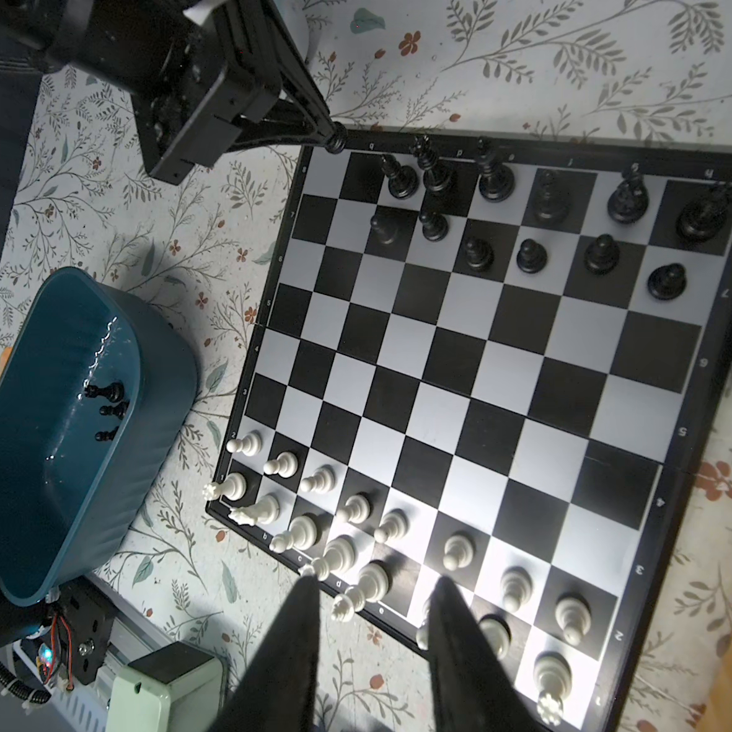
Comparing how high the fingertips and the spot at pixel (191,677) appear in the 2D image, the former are higher.
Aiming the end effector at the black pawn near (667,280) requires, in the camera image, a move up.
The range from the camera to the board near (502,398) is 9 inches.
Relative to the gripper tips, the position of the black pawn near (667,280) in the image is higher.
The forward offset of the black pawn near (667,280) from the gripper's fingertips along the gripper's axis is 5 inches.
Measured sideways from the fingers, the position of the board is 3 inches to the right.
